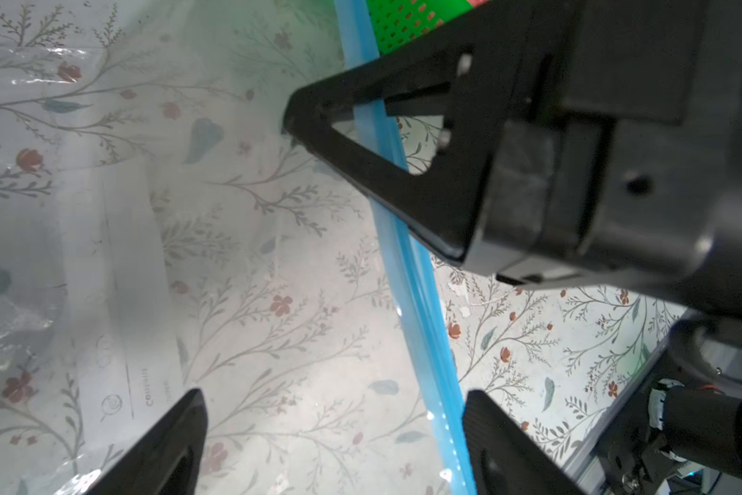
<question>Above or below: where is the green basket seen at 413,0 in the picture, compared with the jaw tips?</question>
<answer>The green basket seen at 413,0 appears above the jaw tips in the picture.</answer>
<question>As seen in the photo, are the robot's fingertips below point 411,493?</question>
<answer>No.</answer>
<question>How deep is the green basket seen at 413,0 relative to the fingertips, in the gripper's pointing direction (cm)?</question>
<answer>16.2 cm along the approach axis.</answer>
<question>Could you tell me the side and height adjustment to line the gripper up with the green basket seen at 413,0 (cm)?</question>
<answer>Move 4.4 cm to the right and 11.1 cm up to align with the green basket seen at 413,0.</answer>
